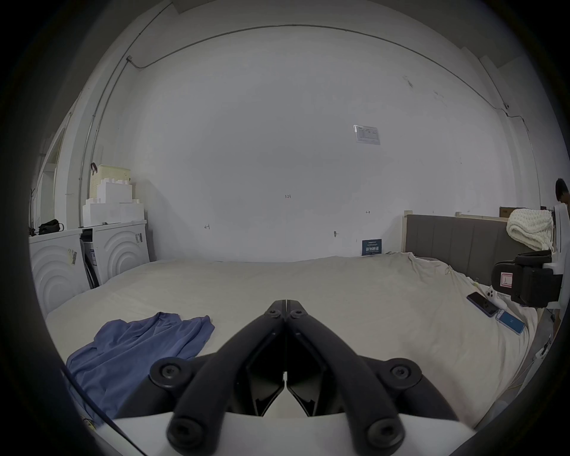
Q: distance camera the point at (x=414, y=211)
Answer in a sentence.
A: It's about 45.9 inches away.
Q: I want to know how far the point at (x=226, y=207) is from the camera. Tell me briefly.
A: Roughly 47.8 inches from the viewpoint.
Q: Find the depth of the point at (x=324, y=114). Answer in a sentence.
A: Its depth is about 43.9 inches.
